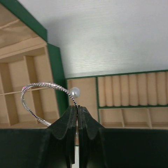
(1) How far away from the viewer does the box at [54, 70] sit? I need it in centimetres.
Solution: Looks like 27.4 cm.
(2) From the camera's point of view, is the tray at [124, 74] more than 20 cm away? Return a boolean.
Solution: true
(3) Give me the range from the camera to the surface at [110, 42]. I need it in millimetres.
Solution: I'd say 290 mm.
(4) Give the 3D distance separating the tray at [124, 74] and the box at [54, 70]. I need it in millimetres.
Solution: About 136 mm, straight-line.
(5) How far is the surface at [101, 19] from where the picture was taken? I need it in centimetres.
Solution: I'd say 28.9 cm.
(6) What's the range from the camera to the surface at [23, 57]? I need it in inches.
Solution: Its depth is about 12.0 in.
